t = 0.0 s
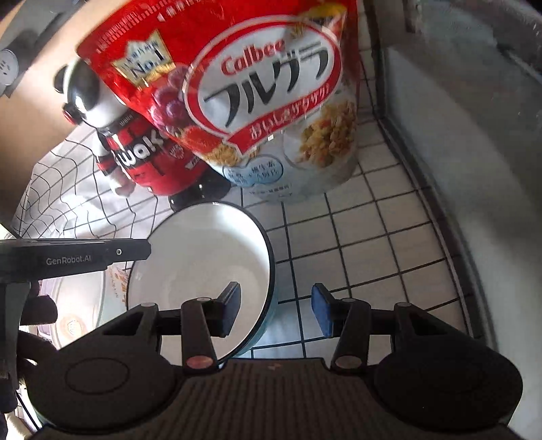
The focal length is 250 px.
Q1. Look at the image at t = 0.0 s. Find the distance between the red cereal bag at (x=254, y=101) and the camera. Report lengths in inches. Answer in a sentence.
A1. I'd say 7.2 inches.

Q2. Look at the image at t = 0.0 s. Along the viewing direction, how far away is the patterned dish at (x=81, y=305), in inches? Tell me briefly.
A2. Roughly 10.3 inches.

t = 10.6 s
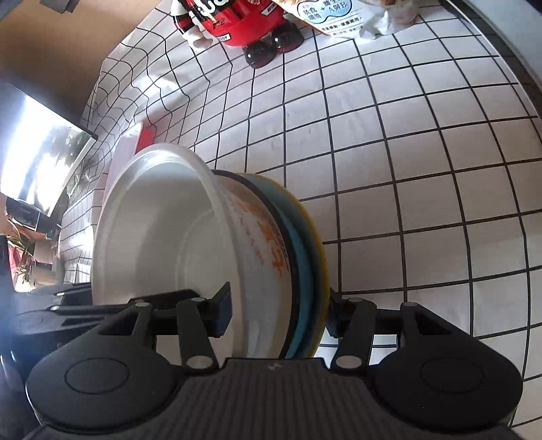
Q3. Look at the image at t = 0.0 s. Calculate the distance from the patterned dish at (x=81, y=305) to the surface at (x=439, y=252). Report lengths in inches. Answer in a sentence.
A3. The distance is about 16.9 inches.

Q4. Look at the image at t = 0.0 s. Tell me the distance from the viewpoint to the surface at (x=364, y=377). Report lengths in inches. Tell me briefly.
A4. 2.0 inches from the camera.

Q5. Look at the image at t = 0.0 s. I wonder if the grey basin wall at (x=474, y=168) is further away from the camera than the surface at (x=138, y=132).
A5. no

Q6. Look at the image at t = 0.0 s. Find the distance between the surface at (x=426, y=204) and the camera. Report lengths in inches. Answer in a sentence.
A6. It's roughly 8.6 inches from the lens.

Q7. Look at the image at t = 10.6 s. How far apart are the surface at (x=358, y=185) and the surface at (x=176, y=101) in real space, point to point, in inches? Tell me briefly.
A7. ~14.2 inches

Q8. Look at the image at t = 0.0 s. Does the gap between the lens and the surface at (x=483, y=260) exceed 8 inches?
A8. no

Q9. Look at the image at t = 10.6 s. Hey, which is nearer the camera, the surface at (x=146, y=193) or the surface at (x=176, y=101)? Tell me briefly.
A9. The surface at (x=146, y=193).

